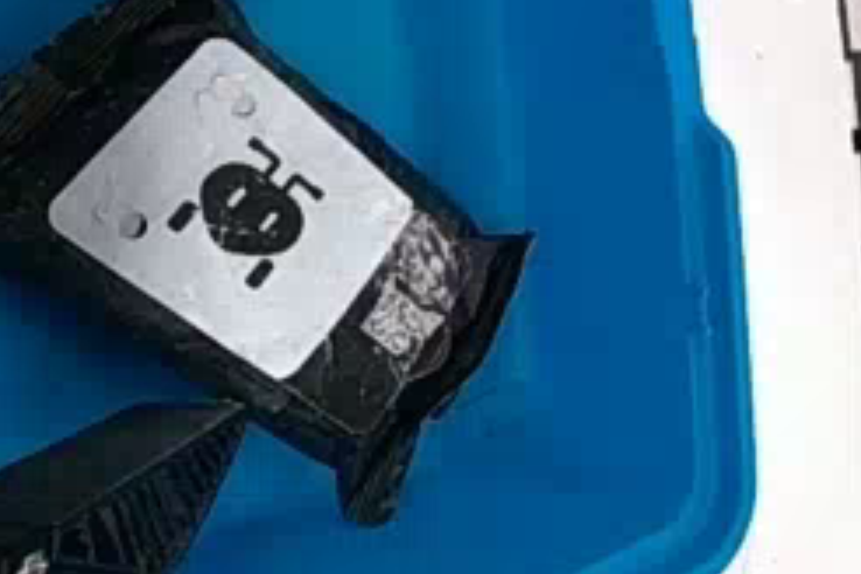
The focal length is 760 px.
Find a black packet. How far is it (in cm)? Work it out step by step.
Position in the image: (187, 197)
Edges: (6, 78), (474, 365)
Apparent span = sqrt((474 - 6)^2 + (365 - 78)^2) = 549 px
Actual span: about 12.8 cm
Distance from the camera = focal length * actual span / apparent span = 760 * 12.8 / 549 = 17.7 cm
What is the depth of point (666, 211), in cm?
21.2
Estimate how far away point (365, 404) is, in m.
0.186
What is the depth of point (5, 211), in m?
0.150
